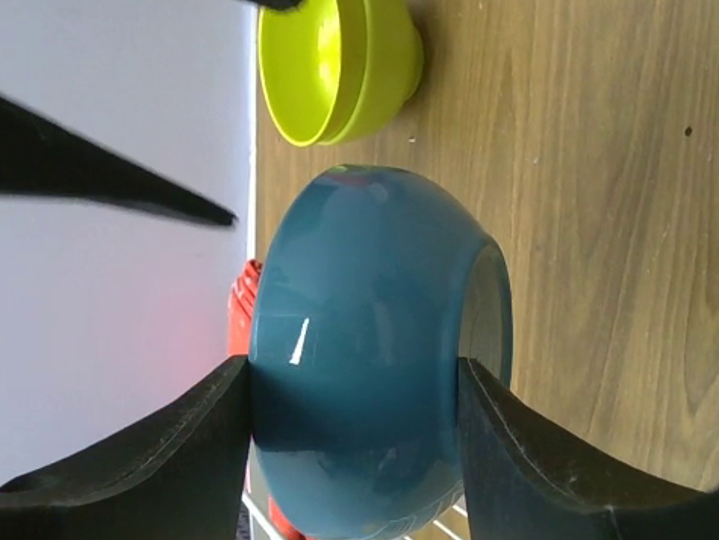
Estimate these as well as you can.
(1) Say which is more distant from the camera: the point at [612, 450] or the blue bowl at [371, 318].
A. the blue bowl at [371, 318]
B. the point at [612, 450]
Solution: B
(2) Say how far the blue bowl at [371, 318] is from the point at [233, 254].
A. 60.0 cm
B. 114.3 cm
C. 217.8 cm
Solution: A
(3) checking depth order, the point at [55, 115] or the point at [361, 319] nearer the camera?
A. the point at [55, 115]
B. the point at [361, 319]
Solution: B
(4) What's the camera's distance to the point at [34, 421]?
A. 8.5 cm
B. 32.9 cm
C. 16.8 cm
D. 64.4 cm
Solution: D
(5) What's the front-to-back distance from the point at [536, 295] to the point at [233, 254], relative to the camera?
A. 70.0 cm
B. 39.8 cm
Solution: B
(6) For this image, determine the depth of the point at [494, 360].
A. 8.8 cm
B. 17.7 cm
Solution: B
